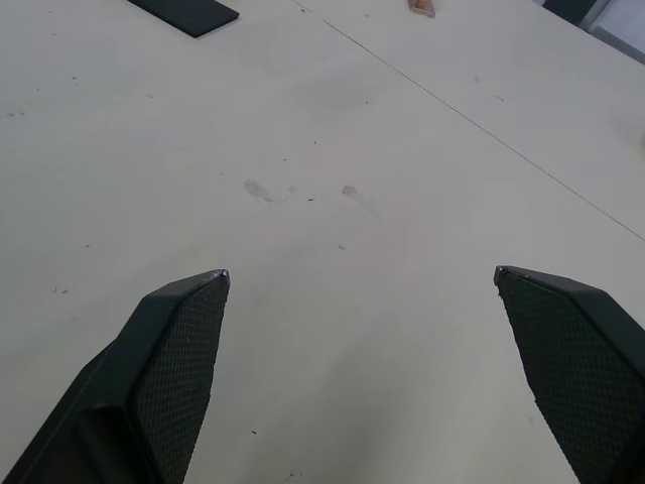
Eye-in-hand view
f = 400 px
I'm trying to tell which is farther from the camera, the spot at (377, 398) or the spot at (611, 31). Reply in plain English. -> Comparing the spot at (611, 31) and the spot at (377, 398), the more distant object is the spot at (611, 31).
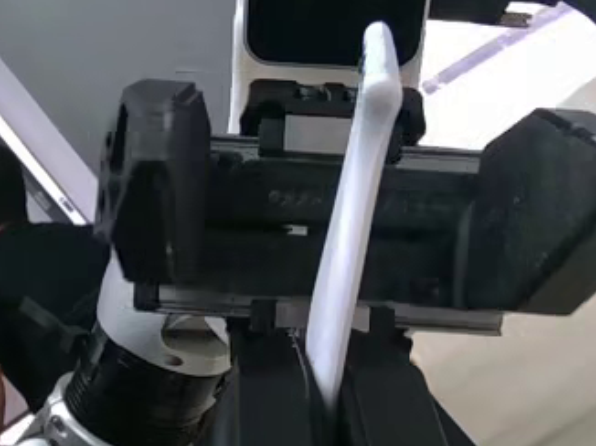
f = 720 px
I'm trying to tell which is farther from the camera, the spot at (395, 0) or the spot at (481, 286). Reply in plain English. -> Comparing the spot at (481, 286) and the spot at (395, 0), the more distant object is the spot at (395, 0).
